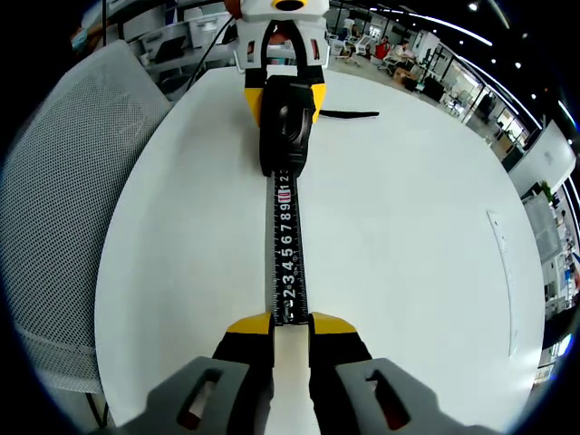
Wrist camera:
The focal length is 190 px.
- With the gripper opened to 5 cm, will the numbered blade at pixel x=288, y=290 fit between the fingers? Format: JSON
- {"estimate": true}
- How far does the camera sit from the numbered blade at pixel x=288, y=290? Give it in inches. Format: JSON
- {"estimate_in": 4.9}
